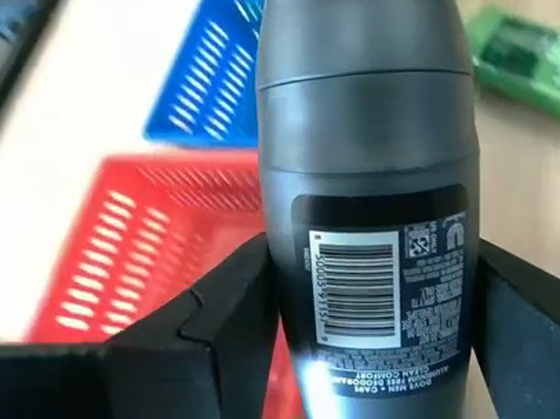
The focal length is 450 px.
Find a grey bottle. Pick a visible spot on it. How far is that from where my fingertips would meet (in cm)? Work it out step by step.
Where the fingertips would meet: pixel (369, 253), depth ≈ 11.0 cm
Grey bottle: pixel (366, 157), depth ≈ 7.3 cm
Ahead = object depth − fingertip depth = 7.3 − 11.0 = -3.7 cm
Right of the fingertips ≈ -0.4 cm
Down from the fingertips ≈ -2.2 cm
Total distance = √(ahead² + right² + down²) = √((-3.7)² + (-0.4)² + (-2.2)²) = 4.3 cm
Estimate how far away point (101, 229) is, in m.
0.246
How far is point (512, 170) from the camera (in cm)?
21.8
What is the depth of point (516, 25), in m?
0.217
